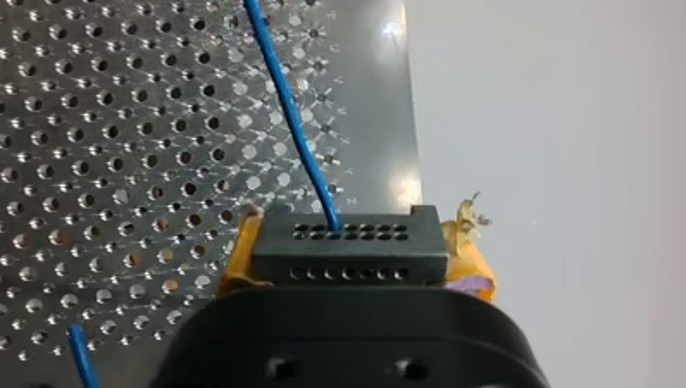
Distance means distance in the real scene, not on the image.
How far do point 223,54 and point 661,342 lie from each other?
0.40 m

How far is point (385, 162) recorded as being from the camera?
1.143 ft

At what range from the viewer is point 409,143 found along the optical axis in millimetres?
350

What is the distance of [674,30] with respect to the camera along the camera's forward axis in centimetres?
38.7

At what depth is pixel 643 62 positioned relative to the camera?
38.4 centimetres

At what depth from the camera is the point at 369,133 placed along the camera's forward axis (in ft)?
1.13

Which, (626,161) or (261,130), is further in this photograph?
(626,161)

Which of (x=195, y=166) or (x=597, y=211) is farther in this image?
(x=597, y=211)

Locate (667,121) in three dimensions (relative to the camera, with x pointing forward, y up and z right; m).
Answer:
(0.393, 0.055, 0.247)

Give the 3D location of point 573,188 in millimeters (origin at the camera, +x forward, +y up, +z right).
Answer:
(383, 4, 171)

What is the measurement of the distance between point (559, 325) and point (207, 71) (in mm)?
313

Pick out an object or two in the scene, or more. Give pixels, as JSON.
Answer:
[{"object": "blue cable", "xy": [288, 112]}, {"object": "black connector", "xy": [345, 245]}]

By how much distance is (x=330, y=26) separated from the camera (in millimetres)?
336

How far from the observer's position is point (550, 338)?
39.3 cm

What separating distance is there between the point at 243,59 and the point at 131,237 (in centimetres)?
13.1

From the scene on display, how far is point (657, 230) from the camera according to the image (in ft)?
1.31

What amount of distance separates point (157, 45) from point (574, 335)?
362 mm

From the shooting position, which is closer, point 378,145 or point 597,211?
point 378,145
